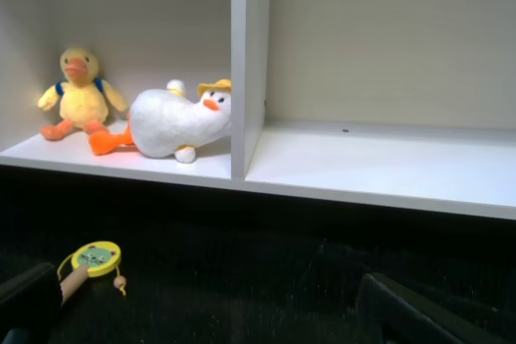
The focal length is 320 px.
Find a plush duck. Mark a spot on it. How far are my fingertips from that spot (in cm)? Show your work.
Where the fingertips would meet: at (213, 273), depth ≈ 9.9 cm
Plush duck: at (82, 91), depth ≈ 44.1 cm
Forward = object depth − fingertip depth = 44.1 − 9.9 = 34.2 cm
Right of the fingertips ≈ -18.0 cm
Down from the fingertips ≈ -14.5 cm
Straight-line distance = √(forward² + right² + down²) = √(34.2² + (-18.0)² + (-14.5)²) = 41.3 cm
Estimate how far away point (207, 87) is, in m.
0.347
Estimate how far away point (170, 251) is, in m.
0.361
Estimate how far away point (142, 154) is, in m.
0.378
